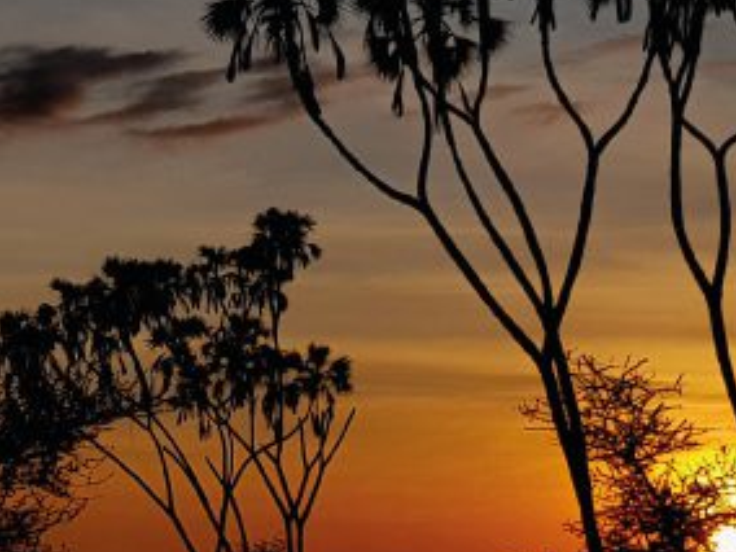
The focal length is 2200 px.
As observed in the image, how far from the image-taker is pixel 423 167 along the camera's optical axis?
154 feet

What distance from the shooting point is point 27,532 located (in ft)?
166

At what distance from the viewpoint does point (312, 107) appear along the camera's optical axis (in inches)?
1824

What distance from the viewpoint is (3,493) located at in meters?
51.0

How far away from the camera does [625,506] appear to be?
4567 centimetres

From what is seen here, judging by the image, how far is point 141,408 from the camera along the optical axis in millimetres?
60898

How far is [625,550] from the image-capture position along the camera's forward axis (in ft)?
149

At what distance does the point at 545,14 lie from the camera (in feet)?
146

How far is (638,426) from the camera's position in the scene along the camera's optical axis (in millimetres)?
45739

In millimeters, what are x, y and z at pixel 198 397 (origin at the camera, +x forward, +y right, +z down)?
(77018, -5907, 4260)
